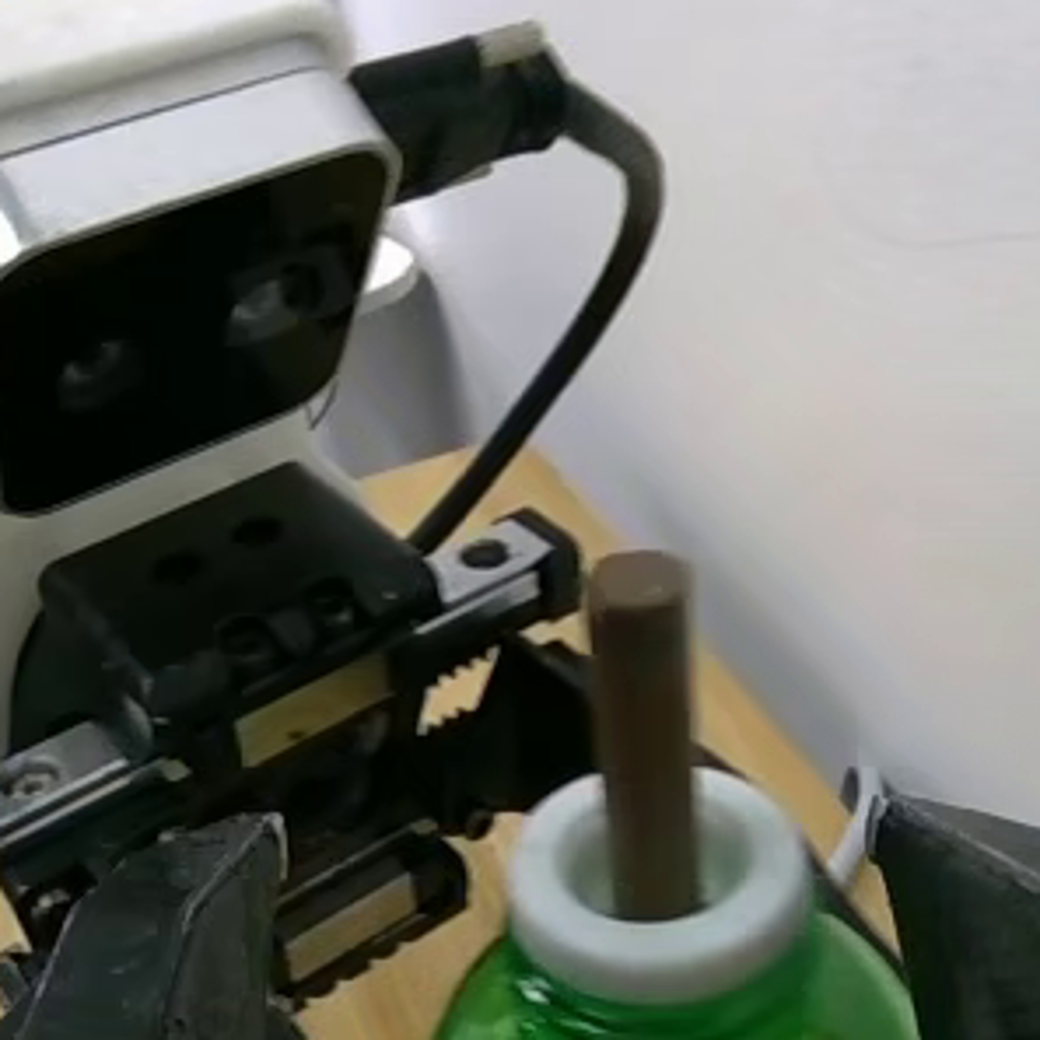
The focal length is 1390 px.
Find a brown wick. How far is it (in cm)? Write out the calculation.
Position in the image: (642, 730)
Edge pixels: (638, 551), (646, 918)
Apparent span = sqrt((646 - 638)^2 + (918 - 551)^2) = 367 px
Physical span ≈ 2.7 cm
Distance from the camera = focal length * physical span / apparent span = 1390 * 2.7 / 367 = 10.2 cm
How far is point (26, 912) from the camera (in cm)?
14.4
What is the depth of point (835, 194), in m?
0.379
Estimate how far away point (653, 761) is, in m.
0.098
